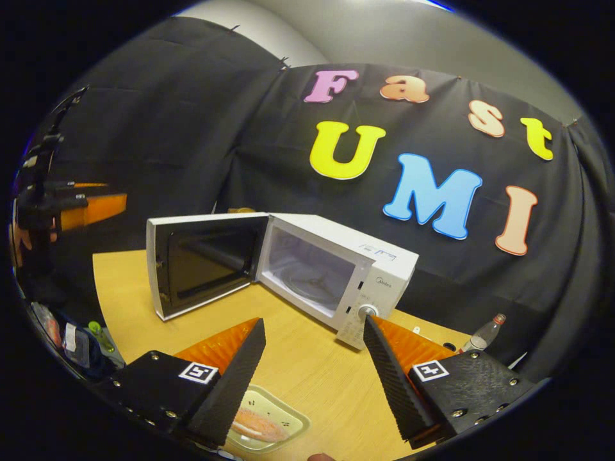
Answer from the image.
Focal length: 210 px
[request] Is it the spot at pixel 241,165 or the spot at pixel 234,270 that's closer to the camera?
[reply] spot at pixel 234,270
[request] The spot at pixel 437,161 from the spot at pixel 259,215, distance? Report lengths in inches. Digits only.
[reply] 27.9
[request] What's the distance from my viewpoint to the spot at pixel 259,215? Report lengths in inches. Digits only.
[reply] 19.8
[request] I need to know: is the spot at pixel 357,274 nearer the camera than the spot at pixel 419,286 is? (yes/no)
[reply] Yes
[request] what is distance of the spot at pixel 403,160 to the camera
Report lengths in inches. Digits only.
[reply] 28.4
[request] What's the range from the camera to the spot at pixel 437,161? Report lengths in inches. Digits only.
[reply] 25.6
